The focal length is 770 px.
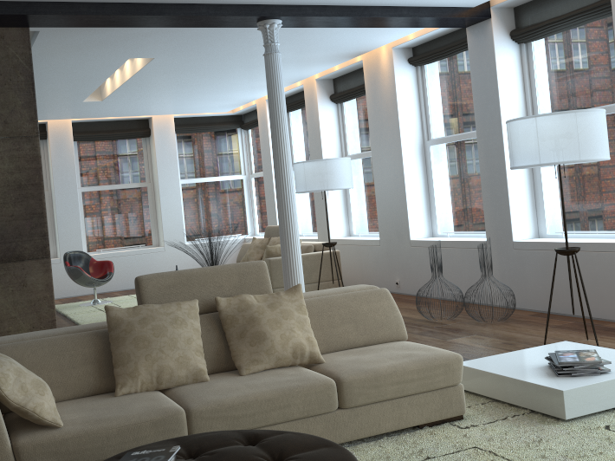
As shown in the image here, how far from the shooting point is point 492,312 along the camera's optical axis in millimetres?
7073

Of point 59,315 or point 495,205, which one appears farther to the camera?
point 59,315

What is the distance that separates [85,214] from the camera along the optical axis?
13.2 meters

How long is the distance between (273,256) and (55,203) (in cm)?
491

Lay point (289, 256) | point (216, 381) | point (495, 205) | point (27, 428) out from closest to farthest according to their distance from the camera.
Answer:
point (27, 428)
point (216, 381)
point (289, 256)
point (495, 205)

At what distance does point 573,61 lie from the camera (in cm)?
729

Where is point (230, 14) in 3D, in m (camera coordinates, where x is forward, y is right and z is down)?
(6.44, -0.65, -1.84)

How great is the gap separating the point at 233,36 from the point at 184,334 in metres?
4.49

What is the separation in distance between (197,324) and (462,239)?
16.7 feet

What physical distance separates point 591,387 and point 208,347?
2.01 meters

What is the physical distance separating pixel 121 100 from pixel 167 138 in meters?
2.40

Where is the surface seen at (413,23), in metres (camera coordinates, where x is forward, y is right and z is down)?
(7.55, 1.04, -2.03)

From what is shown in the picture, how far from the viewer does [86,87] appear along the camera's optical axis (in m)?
9.72

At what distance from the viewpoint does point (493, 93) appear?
25.5 ft

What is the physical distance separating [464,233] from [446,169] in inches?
31.6

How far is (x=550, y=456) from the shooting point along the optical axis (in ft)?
11.8

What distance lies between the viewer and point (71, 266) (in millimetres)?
11048

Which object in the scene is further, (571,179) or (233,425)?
(571,179)

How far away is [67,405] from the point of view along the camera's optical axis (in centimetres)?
368

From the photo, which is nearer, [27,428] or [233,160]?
[27,428]

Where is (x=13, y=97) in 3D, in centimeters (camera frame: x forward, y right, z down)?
(607, -239, -108)

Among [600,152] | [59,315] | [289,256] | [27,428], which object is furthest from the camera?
[59,315]

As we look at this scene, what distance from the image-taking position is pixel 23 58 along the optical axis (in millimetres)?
6103
